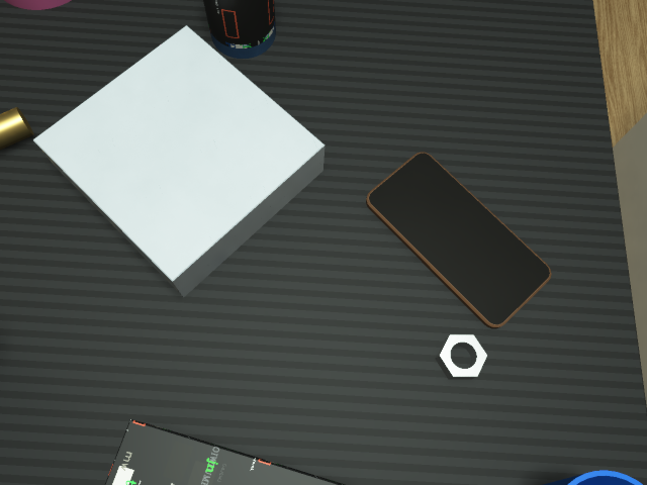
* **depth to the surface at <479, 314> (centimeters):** 47.8
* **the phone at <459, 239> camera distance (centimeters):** 49.9
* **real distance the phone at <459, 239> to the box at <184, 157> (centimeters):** 23.6
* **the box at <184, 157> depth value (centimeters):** 47.4
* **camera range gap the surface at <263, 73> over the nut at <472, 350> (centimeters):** 9.7
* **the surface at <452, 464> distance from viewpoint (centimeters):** 44.4
